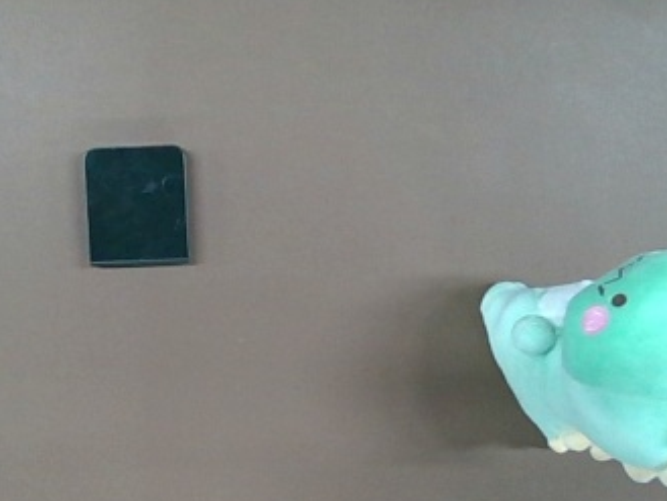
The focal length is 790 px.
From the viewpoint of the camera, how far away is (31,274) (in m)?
0.554

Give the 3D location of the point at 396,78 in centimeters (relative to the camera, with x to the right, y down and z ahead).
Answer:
(4.3, -12.4, 58.7)

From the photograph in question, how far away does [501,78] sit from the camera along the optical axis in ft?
1.965

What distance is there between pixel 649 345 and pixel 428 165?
0.690ft

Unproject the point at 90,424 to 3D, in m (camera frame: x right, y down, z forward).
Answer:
(-0.183, 0.131, 0.565)

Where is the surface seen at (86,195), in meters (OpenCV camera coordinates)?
(-0.180, -0.040, 0.557)

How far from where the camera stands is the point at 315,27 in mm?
576

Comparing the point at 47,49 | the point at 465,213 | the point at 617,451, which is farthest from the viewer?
the point at 465,213

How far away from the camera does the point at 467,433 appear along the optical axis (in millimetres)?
611

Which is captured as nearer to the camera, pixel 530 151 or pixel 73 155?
pixel 73 155

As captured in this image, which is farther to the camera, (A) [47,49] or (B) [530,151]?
(B) [530,151]

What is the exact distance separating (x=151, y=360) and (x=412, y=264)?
0.679ft

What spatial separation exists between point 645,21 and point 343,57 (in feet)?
0.727

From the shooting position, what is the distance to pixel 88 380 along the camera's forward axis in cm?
56.4

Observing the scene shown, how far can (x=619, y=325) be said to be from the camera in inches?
18.23

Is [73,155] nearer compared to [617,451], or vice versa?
[617,451]

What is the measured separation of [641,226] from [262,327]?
0.962 feet

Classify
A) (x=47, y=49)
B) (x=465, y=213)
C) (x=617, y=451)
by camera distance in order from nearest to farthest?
1. (x=617, y=451)
2. (x=47, y=49)
3. (x=465, y=213)

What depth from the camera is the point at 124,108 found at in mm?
558

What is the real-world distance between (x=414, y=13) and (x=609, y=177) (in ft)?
0.618

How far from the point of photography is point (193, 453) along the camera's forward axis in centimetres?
57.9

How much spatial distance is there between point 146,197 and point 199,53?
0.360ft

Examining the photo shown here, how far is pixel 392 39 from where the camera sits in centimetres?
58.5
